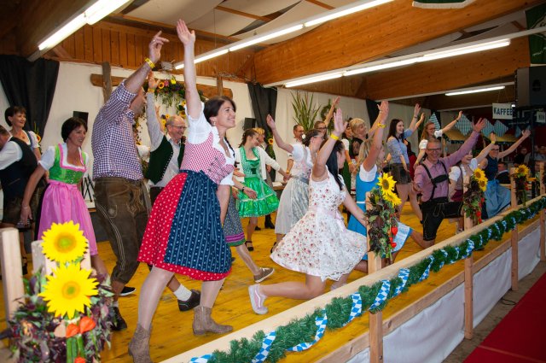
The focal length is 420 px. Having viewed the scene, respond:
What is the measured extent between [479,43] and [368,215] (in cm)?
613

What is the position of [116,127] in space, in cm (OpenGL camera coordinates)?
(-93, 32, -247)

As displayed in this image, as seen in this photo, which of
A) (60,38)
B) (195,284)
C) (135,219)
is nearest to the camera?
(135,219)

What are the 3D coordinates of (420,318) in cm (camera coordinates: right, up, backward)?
(85, -78, -240)

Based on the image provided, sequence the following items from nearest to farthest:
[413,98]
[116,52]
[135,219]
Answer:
[135,219], [116,52], [413,98]

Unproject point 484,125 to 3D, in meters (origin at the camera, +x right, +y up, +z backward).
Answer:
(2.20, 0.59, -4.35)

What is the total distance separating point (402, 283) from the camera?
2105 millimetres

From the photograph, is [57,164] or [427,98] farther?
[427,98]

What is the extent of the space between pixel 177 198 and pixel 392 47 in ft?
21.9

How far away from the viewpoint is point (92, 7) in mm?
4730

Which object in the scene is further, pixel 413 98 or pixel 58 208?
pixel 413 98

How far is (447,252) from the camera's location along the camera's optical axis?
8.58 feet

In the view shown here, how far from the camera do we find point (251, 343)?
1.33m

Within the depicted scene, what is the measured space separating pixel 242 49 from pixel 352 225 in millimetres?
7413

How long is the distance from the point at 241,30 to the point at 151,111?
6.30 meters

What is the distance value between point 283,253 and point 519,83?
5.45 metres

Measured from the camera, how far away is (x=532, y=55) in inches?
296

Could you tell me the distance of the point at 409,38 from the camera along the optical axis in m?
7.34

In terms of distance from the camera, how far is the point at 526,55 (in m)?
9.63

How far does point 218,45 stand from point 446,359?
328 inches

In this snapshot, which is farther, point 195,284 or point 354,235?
point 195,284

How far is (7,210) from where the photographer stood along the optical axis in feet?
13.4

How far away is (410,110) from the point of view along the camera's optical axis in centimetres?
1495
